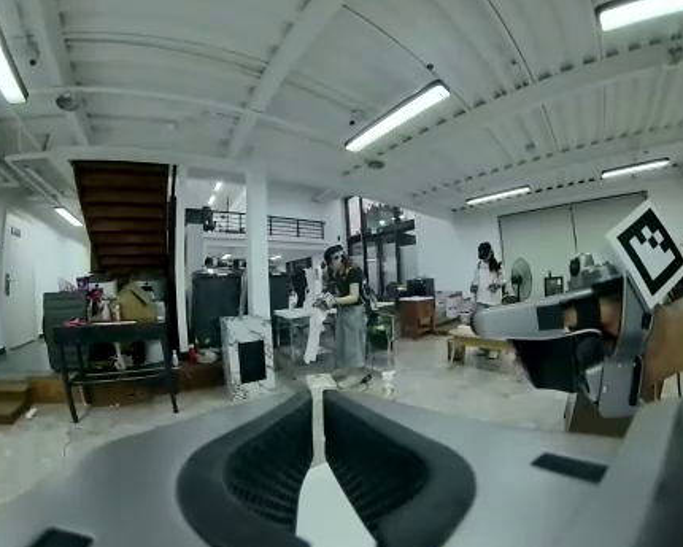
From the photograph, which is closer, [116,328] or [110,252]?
[116,328]

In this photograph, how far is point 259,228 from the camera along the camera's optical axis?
2.74 meters

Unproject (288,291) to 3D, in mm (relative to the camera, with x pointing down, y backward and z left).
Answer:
(254, -3228, 731)

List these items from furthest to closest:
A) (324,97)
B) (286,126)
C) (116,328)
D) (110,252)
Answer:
(110,252)
(286,126)
(324,97)
(116,328)

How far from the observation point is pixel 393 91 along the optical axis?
190.8 cm

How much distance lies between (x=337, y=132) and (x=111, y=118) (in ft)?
7.99

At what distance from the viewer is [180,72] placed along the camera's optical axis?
1.31 m

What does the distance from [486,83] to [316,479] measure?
2.95 meters

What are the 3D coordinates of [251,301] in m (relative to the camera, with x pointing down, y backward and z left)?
(0.320, -2.597, 1.023)

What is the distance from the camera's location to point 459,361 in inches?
119.78

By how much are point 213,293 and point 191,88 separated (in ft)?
7.04

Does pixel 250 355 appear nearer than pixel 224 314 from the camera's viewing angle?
Yes

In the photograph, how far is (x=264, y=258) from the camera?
2.74 m

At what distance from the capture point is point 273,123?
2246mm

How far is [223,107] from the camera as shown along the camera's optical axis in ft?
5.27

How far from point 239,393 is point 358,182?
3496 mm

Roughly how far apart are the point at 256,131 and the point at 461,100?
2163 mm

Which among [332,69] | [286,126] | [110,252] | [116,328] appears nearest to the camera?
[116,328]

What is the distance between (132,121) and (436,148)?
3.60 m

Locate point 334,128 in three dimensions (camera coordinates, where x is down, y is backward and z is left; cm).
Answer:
(-162.8, -245.2, 4.9)

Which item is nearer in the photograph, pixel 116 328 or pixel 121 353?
pixel 116 328

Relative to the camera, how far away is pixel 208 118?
1.96m

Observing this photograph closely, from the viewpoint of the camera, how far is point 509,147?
2.80 meters
